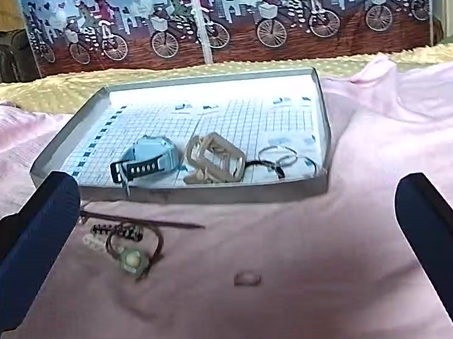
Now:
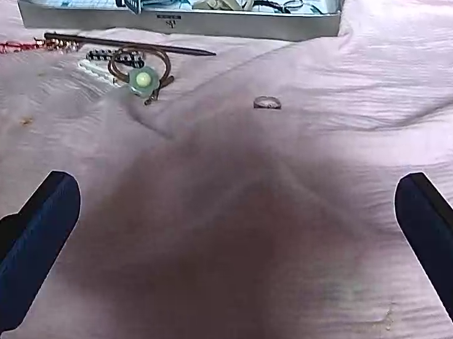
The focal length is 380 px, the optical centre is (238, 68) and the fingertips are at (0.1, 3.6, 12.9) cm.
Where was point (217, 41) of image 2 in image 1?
[209, 211]
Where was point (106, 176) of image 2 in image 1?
out of view
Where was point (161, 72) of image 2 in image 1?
[153, 249]
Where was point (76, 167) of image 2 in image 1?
out of view
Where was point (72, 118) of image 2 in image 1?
[69, 297]
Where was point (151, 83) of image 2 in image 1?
[140, 262]
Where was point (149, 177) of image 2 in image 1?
out of view
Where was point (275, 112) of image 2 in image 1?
[255, 288]
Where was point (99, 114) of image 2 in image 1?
[92, 294]
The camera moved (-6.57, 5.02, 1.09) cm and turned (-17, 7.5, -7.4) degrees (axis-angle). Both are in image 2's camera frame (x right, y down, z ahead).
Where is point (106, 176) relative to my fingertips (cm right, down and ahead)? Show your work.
Match in image 1: out of view, so can't triangulate
Estimated depth ≈ 20.2 cm
Right of the camera ≈ -7.5 cm
Down from the camera ≈ 6.2 cm
Offset = (right, down, depth) - fingertips = (-7.5, 6.2, 20.2) - (0.1, 3.6, 12.9) = (-7.6, 2.6, 7.3) cm
Between the fingers? no
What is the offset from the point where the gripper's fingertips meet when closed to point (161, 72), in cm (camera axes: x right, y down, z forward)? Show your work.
Match in image 1: (153, 249)
Lens distortion: too large to triangulate
Estimated depth ≈ 31.8 cm
Right of the camera = (x - centre x) * depth / focal length = (161 - 238) * 31.8 / 380 = -6.4 cm
Down from the camera = (y - centre y) * depth / focal length = (72 - 68) * 31.8 / 380 = 0.3 cm
Offset = (right, down, depth) - fingertips = (-6.4, 0.3, 31.8) - (0.1, 3.6, 12.9) = (-6.5, -3.3, 18.9) cm
Between the fingers? no
